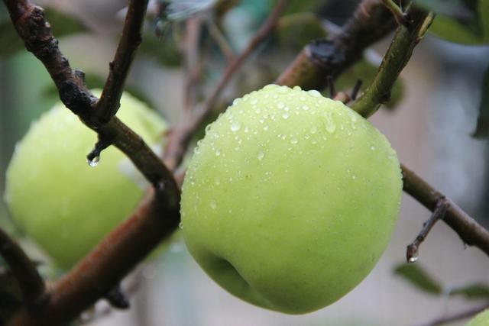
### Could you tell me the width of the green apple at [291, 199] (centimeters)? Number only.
7.7

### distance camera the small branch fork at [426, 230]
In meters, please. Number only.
0.393

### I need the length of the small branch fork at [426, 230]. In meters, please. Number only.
0.028

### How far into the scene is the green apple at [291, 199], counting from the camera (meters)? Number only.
0.362

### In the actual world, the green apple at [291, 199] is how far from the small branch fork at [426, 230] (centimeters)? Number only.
6.3

